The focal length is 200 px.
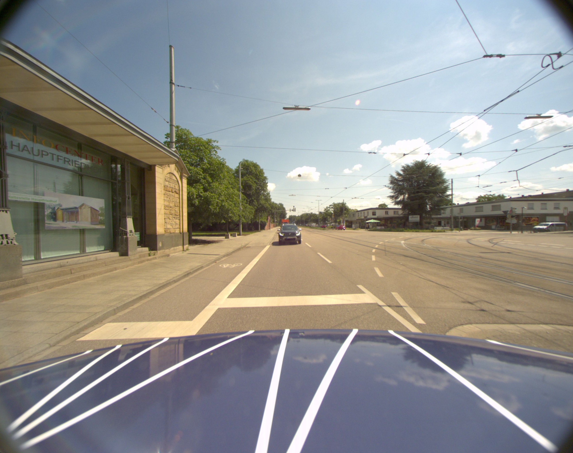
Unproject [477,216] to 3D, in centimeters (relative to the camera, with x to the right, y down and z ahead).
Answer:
(5150, -331, 5447)

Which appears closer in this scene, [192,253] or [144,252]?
[144,252]

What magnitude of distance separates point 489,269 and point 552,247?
40.0ft

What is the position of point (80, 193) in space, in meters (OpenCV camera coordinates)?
(-6.68, -1.12, 6.49)

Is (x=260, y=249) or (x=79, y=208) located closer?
(x=79, y=208)

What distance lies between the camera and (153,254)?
348 inches

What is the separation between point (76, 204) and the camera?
20.0 ft

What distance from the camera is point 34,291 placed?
175 inches

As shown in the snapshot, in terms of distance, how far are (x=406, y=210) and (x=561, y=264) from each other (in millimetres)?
57120

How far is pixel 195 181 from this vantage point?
1478 centimetres

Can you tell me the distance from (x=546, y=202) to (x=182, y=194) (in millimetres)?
72197

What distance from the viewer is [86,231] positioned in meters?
6.39

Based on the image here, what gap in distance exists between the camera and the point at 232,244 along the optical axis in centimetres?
1716

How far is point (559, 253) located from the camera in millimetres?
11239

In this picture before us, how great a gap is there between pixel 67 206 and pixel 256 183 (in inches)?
1403

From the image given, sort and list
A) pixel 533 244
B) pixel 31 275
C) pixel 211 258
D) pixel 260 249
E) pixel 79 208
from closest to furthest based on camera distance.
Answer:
pixel 31 275, pixel 79 208, pixel 211 258, pixel 260 249, pixel 533 244

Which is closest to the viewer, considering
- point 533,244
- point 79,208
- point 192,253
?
point 79,208

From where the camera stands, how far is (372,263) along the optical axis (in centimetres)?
832

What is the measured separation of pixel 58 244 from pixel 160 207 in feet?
12.7

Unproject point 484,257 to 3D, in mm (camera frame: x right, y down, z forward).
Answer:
(9458, 1388, 9662)

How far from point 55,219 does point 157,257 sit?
3.86m

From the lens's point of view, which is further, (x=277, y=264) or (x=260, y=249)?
(x=260, y=249)

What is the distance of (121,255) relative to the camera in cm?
730
